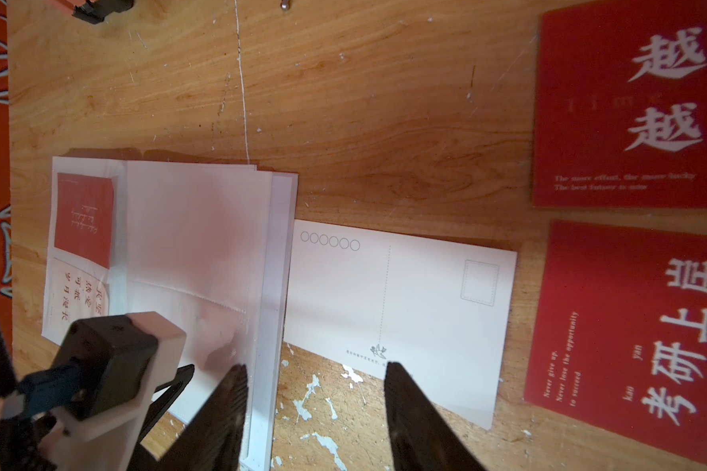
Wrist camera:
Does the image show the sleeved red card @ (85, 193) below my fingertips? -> No.
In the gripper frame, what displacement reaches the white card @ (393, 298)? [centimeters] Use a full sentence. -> Measured from the fingertips in the tool frame, the white card @ (393, 298) lies 4.8 centimetres right, 2.9 centimetres down and 7.5 centimetres forward.
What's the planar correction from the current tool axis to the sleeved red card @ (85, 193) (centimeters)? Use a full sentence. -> In the gripper's own frame, pointing the fingers straight at the sleeved red card @ (85, 193) calls for a shift of 28.3 centimetres left and 2.2 centimetres down.
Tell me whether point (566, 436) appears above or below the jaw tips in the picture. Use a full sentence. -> Point (566, 436) appears below the jaw tips in the picture.
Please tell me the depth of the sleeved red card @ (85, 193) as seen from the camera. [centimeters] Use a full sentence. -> The camera is separated from the sleeved red card @ (85, 193) by 32.2 centimetres.
